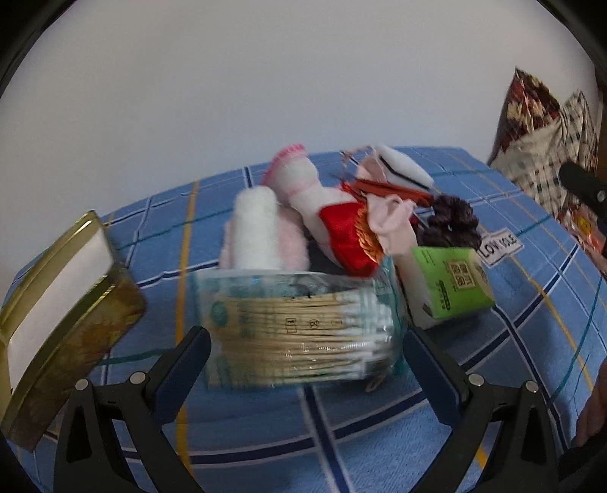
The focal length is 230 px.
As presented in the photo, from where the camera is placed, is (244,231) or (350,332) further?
(244,231)

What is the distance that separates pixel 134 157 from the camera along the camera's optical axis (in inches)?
10.04

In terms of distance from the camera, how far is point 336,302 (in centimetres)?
11.7

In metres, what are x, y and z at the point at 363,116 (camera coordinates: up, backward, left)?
(0.239, -0.324, -0.096)

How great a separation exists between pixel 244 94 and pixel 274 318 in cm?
30.0

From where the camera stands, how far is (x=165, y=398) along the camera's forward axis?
58mm

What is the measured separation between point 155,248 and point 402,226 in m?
0.243

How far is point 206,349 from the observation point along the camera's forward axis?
0.098 metres

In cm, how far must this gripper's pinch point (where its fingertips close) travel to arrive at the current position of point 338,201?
9.2

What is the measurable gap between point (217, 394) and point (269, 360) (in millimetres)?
44

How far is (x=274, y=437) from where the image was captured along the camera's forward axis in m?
0.098

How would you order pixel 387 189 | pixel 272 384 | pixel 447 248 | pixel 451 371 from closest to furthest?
1. pixel 451 371
2. pixel 272 384
3. pixel 447 248
4. pixel 387 189

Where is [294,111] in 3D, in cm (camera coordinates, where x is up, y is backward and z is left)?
(22.0, -29.3, 1.5)

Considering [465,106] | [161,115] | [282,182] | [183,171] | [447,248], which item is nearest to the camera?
[447,248]

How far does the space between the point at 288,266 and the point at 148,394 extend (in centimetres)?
11.3

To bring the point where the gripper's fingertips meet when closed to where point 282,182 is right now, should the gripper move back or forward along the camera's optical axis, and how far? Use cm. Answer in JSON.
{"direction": "forward", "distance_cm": 2.9}

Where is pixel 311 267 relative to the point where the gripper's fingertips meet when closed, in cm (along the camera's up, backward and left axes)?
(2.9, -5.3, -0.5)

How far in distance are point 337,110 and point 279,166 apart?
0.237 metres

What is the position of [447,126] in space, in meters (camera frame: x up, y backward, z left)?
(0.290, -0.373, -0.309)

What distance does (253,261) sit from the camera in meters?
0.136

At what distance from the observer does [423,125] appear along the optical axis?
1.184 feet

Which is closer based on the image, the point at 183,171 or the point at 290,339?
the point at 290,339

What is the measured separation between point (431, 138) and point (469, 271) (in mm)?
398

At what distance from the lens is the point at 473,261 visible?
0.439 ft

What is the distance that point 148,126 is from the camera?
234mm

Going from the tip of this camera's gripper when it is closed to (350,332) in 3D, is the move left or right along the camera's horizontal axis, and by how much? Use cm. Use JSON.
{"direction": "right", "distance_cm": 2.3}

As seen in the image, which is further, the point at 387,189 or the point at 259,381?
the point at 387,189
